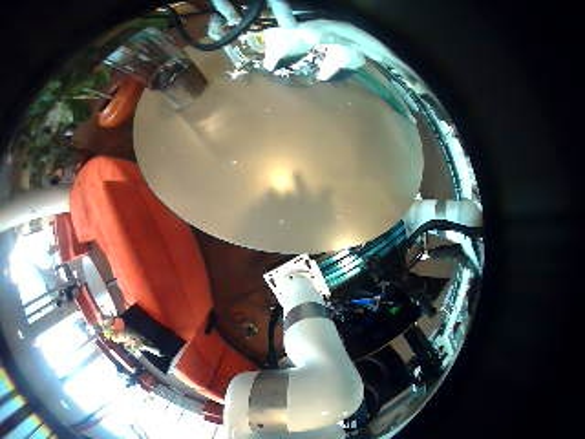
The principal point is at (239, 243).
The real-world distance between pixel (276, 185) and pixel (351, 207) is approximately 156 mm.
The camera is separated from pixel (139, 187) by 740 mm.
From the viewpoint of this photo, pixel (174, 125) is 249 mm away.
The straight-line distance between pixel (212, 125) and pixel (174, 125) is 111 mm.
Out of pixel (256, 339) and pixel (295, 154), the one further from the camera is pixel (256, 339).
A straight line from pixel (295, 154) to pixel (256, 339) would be 1500 mm long.
